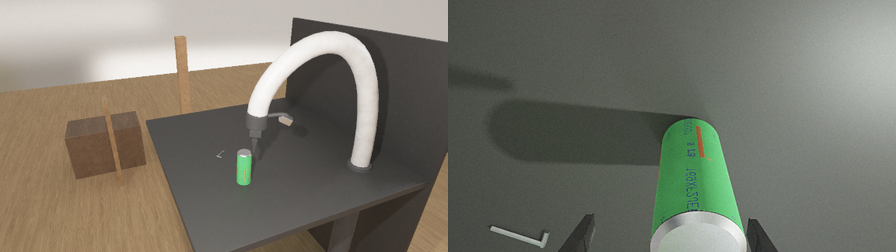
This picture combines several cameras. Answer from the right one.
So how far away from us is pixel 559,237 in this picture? 0.337 m
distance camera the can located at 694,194 0.169 m
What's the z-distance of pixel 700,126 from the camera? 0.255 m
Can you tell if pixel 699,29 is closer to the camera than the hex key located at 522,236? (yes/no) yes
